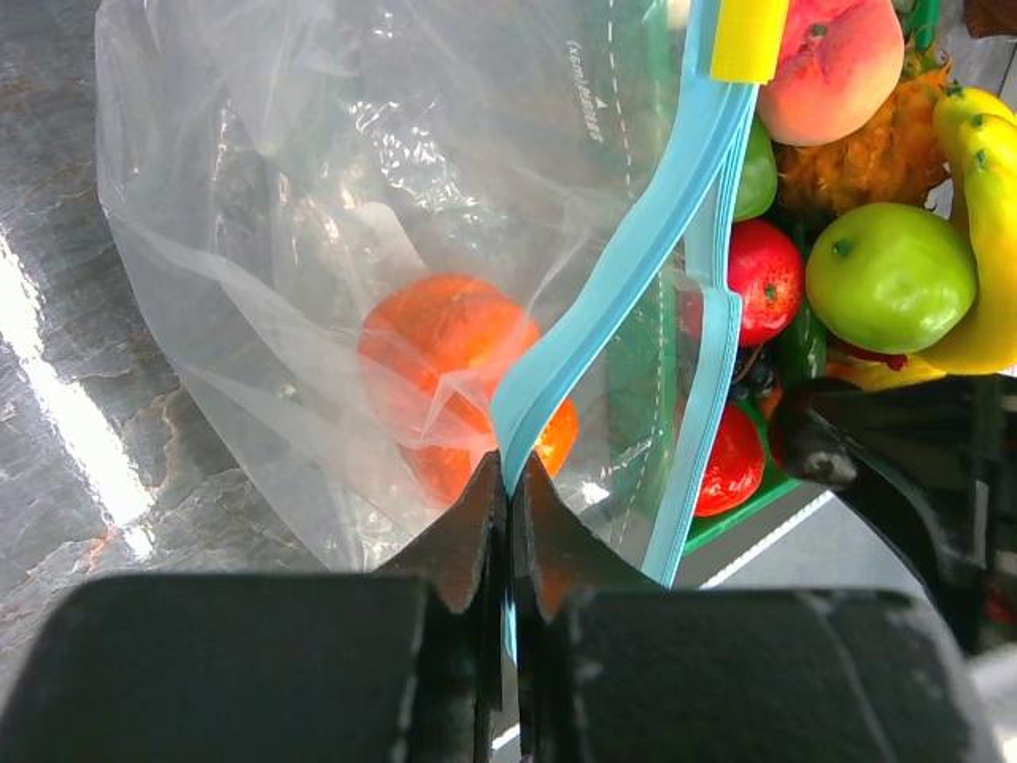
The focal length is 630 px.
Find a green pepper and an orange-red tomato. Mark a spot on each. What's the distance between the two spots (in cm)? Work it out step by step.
Green pepper: pixel (757, 186), depth ≈ 31.4 cm
Orange-red tomato: pixel (736, 464), depth ≈ 37.4 cm
Offset across the image ≈ 14.9 cm
Depth offset = 37.4 − 31.4 = 6.0 cm
Straight-line distance = √(offset across the image² + depth offset²) = √(14.9² + 6.0²) = 16.1 cm
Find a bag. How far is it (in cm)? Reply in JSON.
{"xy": [361, 197], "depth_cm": 28.2}
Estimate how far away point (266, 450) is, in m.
0.288
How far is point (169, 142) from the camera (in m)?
0.237
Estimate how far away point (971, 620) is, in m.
0.276
